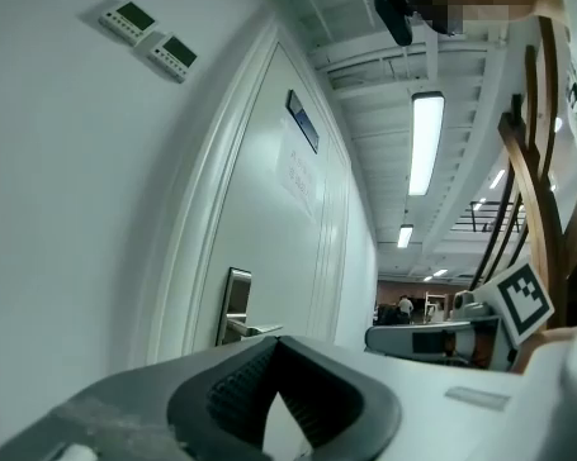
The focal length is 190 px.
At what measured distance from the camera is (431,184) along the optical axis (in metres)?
1.87

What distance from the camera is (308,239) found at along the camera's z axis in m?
0.75

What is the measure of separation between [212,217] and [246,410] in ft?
1.08

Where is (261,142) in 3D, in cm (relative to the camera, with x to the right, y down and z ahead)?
(-6.9, -24.1, 49.3)

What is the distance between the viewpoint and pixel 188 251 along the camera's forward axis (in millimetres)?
290

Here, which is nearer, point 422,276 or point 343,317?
point 343,317

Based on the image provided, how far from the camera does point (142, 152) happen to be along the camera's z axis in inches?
8.86

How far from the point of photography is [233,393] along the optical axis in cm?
6.2

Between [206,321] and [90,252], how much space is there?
24.6 centimetres

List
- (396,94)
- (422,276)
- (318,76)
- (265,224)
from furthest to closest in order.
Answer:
1. (422,276)
2. (396,94)
3. (318,76)
4. (265,224)

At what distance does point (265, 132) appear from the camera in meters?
0.51

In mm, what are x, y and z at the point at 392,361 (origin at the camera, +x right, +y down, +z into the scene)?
(48, 57, 71)

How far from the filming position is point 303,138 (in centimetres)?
71.5

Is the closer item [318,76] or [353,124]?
[318,76]

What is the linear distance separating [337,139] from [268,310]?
1.03 meters

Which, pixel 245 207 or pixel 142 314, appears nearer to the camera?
pixel 142 314

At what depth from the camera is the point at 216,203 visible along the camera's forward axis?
35.9cm

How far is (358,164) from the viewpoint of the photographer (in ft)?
5.76

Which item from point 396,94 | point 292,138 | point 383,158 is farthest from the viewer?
point 383,158

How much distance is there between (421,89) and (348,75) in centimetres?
46.5

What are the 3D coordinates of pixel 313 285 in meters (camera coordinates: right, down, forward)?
(0.111, 0.237, 0.805)

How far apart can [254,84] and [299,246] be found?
53.4 centimetres

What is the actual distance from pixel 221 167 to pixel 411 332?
1.294 feet
